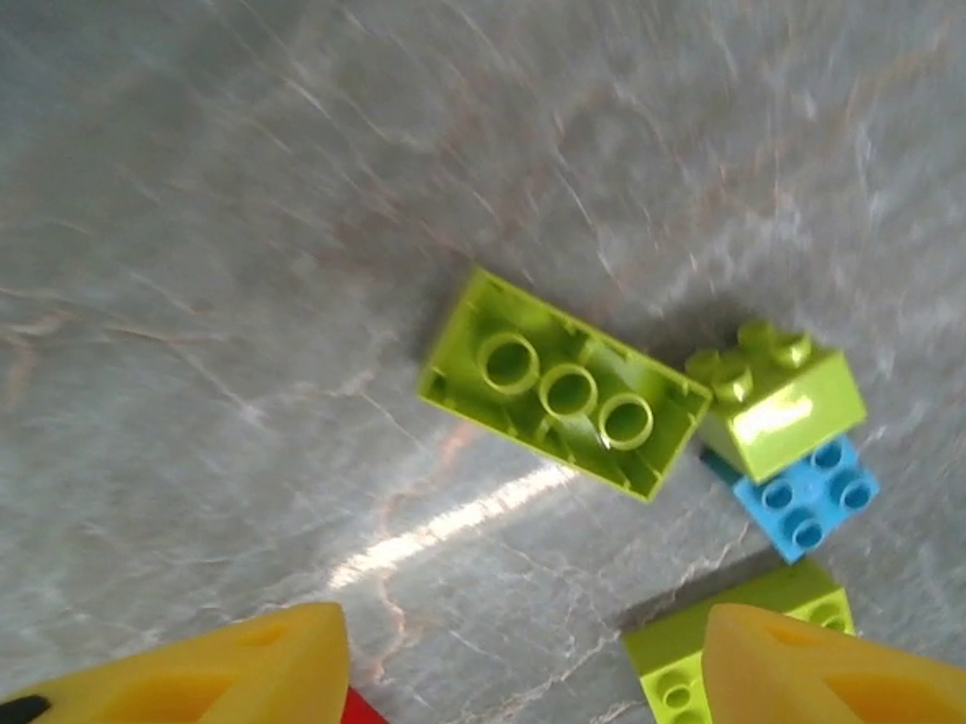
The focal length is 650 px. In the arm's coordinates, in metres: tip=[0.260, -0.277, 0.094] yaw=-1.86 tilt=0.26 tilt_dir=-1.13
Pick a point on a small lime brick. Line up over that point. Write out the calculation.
Small lime brick: at (778, 398)
Spot straight below the gripper: (466, 442)
Gap right in the picture ≈ 0.068 m
Gap up in the picture ≈ 0.016 m
Picture right, in the arm's axes = (cos(yaw), sin(yaw)) = (cos(-1.86), sin(-1.86)) = (-0.285, -0.958)
Picture up, in the arm's axes = (-sin(yaw), cos(yaw)) = (0.958, -0.285)
Move = gap right · picture right + gap up · picture up = 0.068 · (-0.285, -0.958) + 0.016 · (0.958, -0.285) = (-0.004, -0.070) m
Target = tip + move = (0.260, -0.277) + (-0.004, -0.070) = (0.256, -0.347) m
Length of the move = √((-0.004)² + (-0.070)²) = 0.070 m
Lined up already (within 0.02 m)? 0.070 ≥ 0.02, so no
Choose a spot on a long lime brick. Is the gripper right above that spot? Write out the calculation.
Long lime brick: at (560, 385)
Spot straight below the gripper: (466, 442)
Gap right in the picture ≈ 0.021 m
Gap up in the picture ≈ 0.019 m
Picture right, in the arm's axes = (cos(yaw), sin(yaw)) = (cos(-1.86), sin(-1.86)) = (-0.285, -0.958)
Picture up, in the arm's axes = (-sin(yaw), cos(yaw)) = (0.958, -0.285)
Move = gap right · picture right + gap up · picture up = 0.021 · (-0.285, -0.958) + 0.019 · (0.958, -0.285) = (0.012, -0.026) m
Target = tip + move = (0.260, -0.277) + (0.012, -0.026) = (0.272, -0.303) m
Length of the move = √(0.012² + (-0.026)²) = 0.029 m
Lined up (within 0.02 m)? 0.029 ≥ 0.02, so no
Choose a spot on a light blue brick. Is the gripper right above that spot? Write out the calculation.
Light blue brick: at (806, 493)
Spot straight below the gripper: (466, 442)
Gap right in the picture ≈ 0.087 m
Gap up in the picture ≈ -0.014 m
Picture right, in the arm's axes = (cos(yaw), sin(yaw)) = (cos(-1.86), sin(-1.86)) = (-0.285, -0.958)
Picture up, in the arm's axes = (-sin(yaw), cos(yaw)) = (0.958, -0.285)
Move = gap right · picture right + gap up · picture up = 0.087 · (-0.285, -0.958) + (-0.014) · (0.958, -0.285) = (-0.038, -0.079) m
Target = tip + move = (0.260, -0.277) + (-0.038, -0.079) = (0.222, -0.356) m
Length of the move = √((-0.038)² + (-0.079)²) = 0.088 m
Lined up (within 0.02 m)? 0.088 ≥ 0.02, so no
